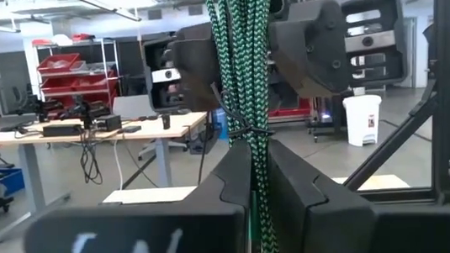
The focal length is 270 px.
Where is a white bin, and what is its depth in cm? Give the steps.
Pixel: (362, 105)
Edges: (346, 120), (378, 120)
Size in pixels = 378 - 346 = 32 px
True size ≈ 39.8 cm
Depth = focal length · true size / size in pixels = 270 · 39.8 / 32 = 335.8 cm
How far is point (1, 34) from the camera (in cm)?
450.9
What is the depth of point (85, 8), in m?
4.66
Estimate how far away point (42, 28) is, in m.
4.66
